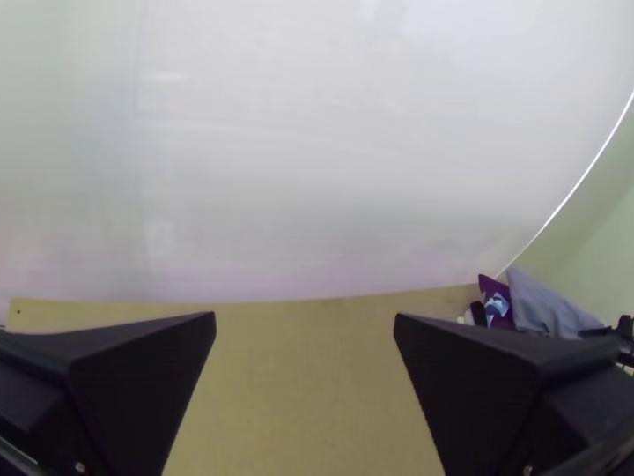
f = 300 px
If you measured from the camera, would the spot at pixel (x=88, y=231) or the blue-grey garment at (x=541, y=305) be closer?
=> The spot at pixel (x=88, y=231)
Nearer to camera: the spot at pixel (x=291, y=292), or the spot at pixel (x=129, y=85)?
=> The spot at pixel (x=129, y=85)
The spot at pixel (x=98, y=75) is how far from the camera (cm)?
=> Approximately 26.5 cm
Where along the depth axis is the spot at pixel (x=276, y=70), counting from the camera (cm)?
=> Approximately 34.7 cm
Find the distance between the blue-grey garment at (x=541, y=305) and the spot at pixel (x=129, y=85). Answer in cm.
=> Approximately 84.3 cm
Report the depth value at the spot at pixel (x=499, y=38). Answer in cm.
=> Approximately 36.5 cm
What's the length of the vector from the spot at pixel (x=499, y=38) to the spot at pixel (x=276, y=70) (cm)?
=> Approximately 38.8 cm
